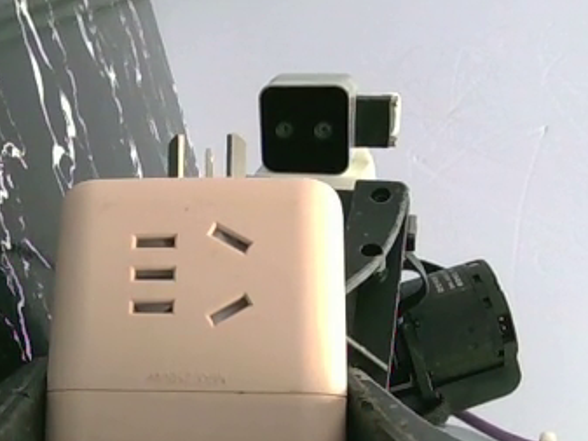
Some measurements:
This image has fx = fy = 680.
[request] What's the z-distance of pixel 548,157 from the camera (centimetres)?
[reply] Around 70.1 centimetres.
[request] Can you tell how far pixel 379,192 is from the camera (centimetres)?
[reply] Around 29.0 centimetres.
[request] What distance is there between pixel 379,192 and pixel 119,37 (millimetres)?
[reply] Around 248 millimetres.
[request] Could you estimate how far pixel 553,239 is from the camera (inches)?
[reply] Around 27.8 inches.
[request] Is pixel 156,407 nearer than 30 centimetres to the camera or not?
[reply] Yes.
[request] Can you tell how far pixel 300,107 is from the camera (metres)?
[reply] Around 0.317 metres.
